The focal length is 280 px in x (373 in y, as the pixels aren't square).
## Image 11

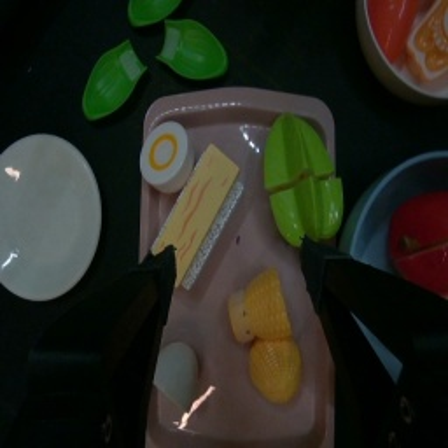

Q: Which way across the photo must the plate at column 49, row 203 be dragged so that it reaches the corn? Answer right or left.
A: Right.
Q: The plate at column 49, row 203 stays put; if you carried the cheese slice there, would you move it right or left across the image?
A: Left.
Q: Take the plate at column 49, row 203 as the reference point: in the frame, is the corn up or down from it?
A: Down.
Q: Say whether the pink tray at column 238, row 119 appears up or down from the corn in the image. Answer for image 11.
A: Up.
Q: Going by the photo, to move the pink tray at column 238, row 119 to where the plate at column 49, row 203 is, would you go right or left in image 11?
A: Left.
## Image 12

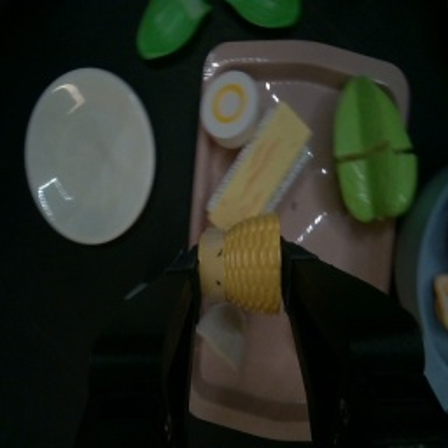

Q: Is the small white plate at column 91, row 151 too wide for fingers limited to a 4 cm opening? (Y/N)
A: Y.
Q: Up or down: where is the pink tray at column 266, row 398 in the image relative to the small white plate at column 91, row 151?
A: Down.
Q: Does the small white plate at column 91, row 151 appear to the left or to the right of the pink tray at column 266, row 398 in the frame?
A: Left.
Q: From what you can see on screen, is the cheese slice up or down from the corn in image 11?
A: Up.
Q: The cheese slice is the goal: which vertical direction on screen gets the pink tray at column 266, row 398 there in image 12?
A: Up.
